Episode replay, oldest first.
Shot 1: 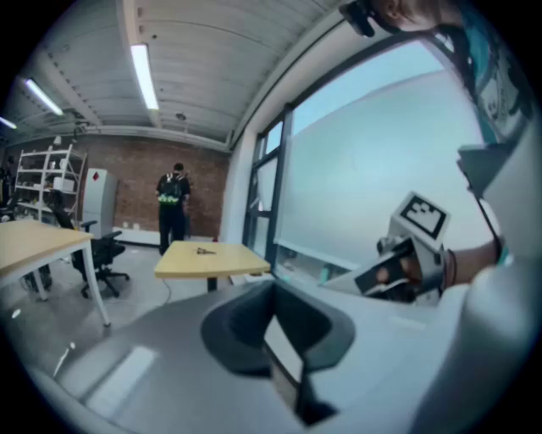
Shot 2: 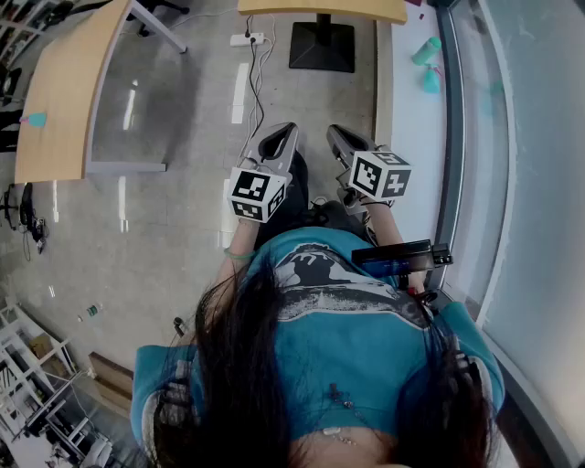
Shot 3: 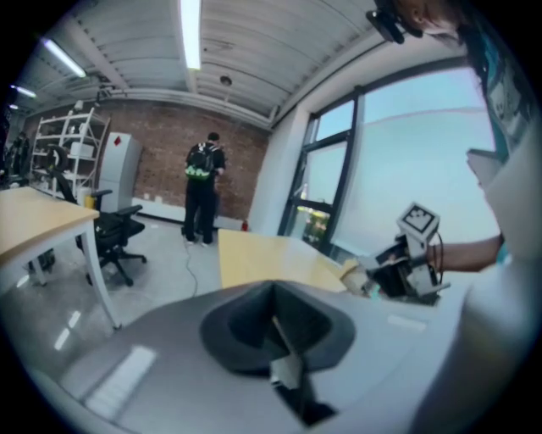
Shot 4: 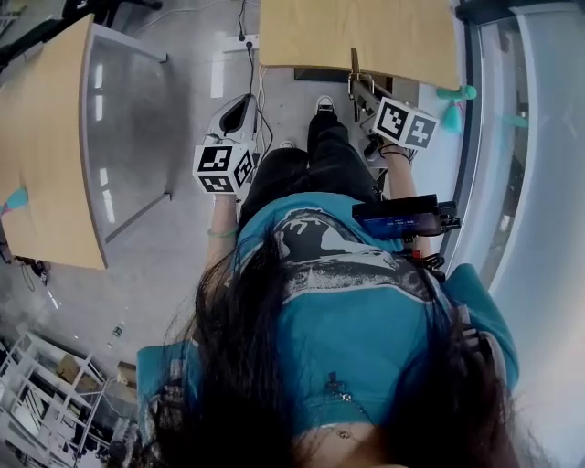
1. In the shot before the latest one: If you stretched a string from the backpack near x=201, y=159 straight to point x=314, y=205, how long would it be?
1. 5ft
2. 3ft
1. 5ft
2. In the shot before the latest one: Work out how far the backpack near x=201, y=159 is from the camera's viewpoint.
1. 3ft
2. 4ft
2. 4ft
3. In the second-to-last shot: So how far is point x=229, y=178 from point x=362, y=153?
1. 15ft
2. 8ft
2. 8ft
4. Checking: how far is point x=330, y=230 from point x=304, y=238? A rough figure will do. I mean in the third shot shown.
2ft
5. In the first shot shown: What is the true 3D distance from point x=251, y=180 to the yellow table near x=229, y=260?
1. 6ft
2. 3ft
1. 6ft
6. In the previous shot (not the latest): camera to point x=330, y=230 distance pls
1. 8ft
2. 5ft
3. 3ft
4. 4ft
4. 4ft
